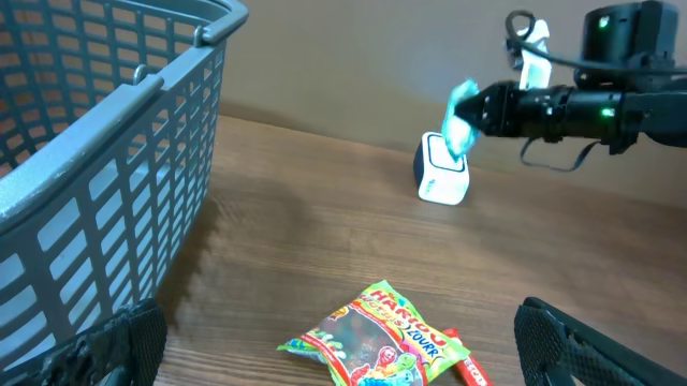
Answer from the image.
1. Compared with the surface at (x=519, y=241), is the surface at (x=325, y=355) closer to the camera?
Yes
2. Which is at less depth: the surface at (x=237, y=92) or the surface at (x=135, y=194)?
The surface at (x=135, y=194)
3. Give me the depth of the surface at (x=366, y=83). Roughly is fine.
Roughly 70 centimetres
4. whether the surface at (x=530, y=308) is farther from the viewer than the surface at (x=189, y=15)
No
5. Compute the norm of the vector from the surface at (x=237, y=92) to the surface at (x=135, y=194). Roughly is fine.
Roughly 53 centimetres
